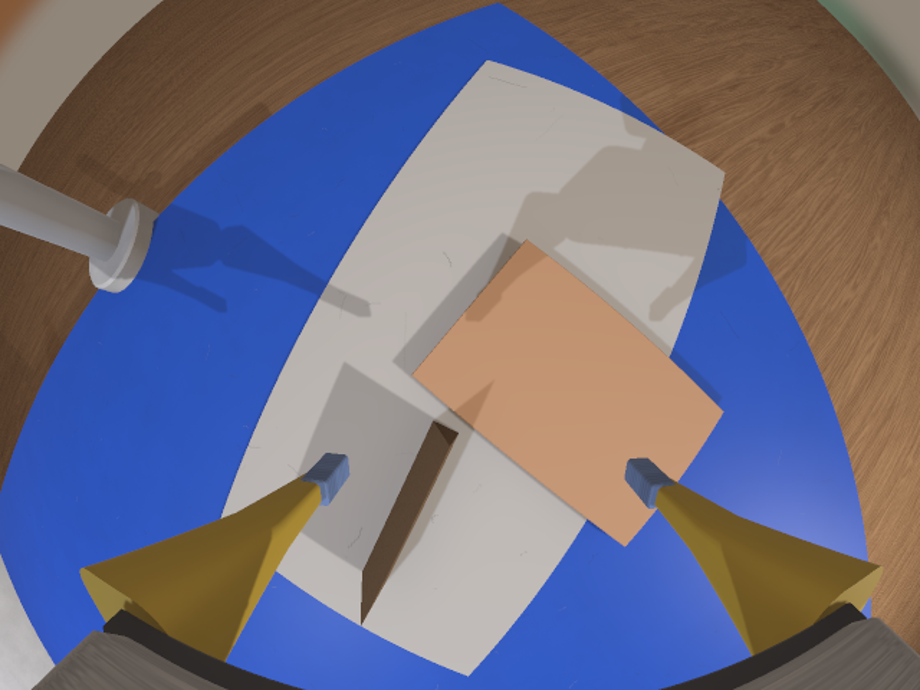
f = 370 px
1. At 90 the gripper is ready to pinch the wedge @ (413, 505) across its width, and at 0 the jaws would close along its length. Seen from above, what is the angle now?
67°.
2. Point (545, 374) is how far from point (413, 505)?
9 centimeters.
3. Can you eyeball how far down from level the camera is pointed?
82°.
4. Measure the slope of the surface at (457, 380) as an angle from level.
0°.
